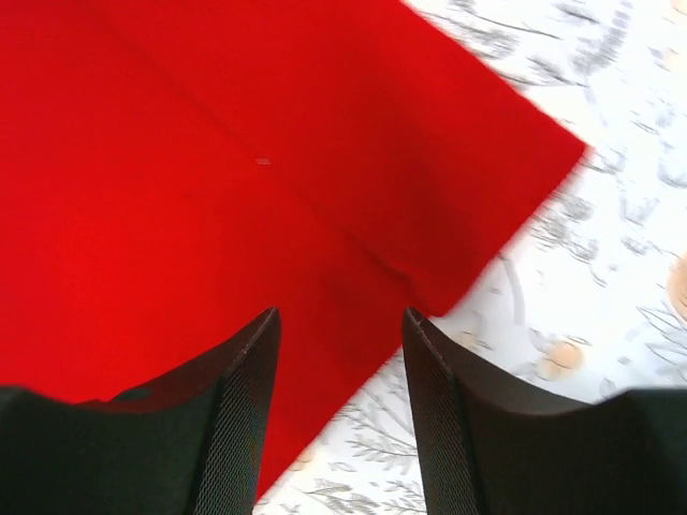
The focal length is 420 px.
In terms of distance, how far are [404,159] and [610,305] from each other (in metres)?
0.10

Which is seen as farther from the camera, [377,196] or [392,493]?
[392,493]

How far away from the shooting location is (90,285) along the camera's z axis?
20.5cm

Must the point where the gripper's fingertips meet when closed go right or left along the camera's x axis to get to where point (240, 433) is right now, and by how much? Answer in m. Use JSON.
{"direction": "left", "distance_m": 0.021}

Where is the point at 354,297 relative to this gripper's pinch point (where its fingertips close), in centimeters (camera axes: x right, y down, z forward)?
(0.6, -0.3, 3.9)

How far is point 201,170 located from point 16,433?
0.17m

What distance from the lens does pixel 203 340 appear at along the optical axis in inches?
7.95

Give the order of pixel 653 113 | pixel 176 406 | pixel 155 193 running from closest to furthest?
pixel 176 406, pixel 653 113, pixel 155 193

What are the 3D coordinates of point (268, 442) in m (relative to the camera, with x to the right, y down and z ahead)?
(-0.037, 0.089, 0.207)

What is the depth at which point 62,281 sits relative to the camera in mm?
207

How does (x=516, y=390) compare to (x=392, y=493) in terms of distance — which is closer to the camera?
(x=516, y=390)

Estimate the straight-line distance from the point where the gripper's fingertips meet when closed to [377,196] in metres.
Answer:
0.06

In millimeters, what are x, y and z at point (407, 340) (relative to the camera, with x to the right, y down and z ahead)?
(20, 25, 134)

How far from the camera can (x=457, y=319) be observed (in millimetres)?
185

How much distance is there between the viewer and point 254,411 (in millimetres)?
105

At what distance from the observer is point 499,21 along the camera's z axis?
162 millimetres

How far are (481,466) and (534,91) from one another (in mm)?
151

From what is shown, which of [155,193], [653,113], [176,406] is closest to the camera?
[176,406]

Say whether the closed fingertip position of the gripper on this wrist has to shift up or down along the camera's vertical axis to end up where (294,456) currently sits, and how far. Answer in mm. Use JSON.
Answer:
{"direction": "down", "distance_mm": 76}

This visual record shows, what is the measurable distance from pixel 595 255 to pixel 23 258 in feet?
0.87

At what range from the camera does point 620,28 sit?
15.6 centimetres

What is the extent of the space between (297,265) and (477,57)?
11.2 cm

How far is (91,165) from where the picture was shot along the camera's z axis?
19.4cm

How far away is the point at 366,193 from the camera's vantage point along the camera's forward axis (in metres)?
0.18

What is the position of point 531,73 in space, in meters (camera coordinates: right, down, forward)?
(0.074, -0.074, 0.163)

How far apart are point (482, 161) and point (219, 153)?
4.38 inches

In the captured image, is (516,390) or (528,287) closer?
(516,390)
